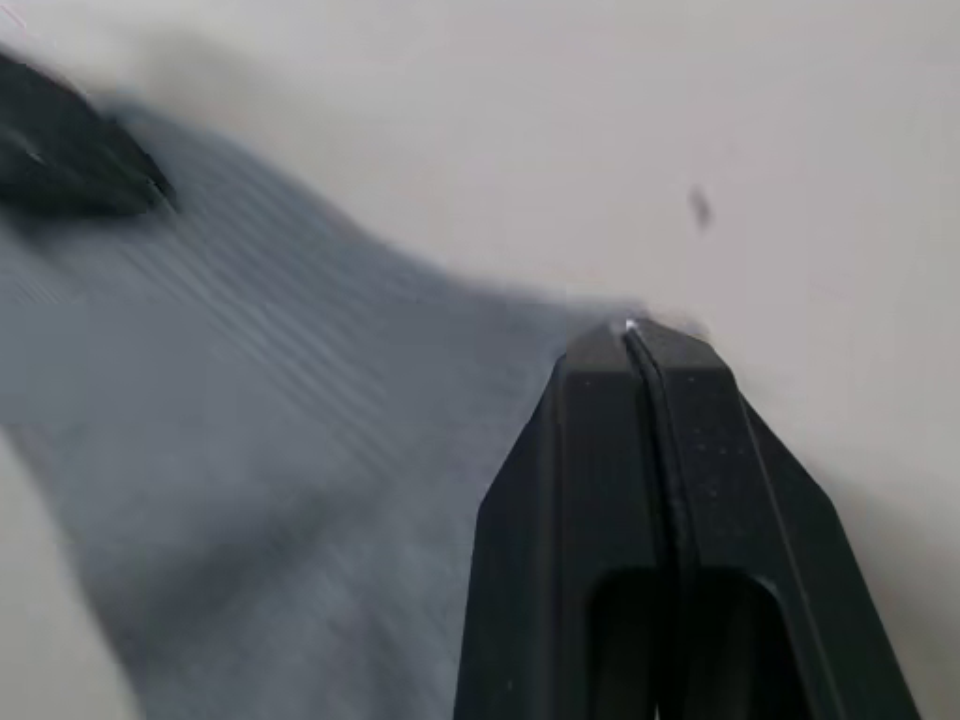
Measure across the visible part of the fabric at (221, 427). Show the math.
Actual span ≈ 9.6 cm
Edge pixels: (128, 670), (310, 198)
Span in pixels = √((310 − 128)² + (670 − 198)²) = 506 px
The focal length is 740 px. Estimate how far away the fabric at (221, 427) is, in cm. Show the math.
Depth = focal length × actual span / span in pixels = 740 × 9.6 / 506 = 14.0 cm
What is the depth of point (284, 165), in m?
0.178
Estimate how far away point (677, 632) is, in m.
0.058
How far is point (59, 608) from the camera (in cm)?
12.0
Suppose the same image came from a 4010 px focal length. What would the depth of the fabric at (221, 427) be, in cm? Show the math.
Depth = focal length × actual span / span in pixels = 4010 × 9.6 / 506 = 76.1 cm
